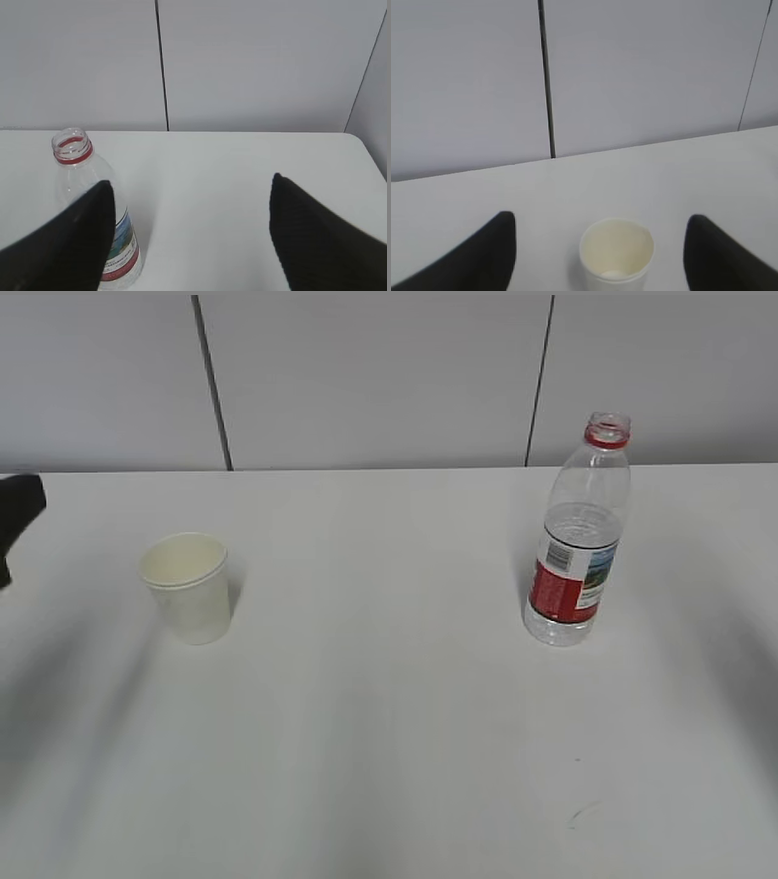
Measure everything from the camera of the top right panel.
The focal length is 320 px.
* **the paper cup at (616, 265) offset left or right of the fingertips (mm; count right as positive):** 19
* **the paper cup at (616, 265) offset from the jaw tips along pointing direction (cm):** 19.5
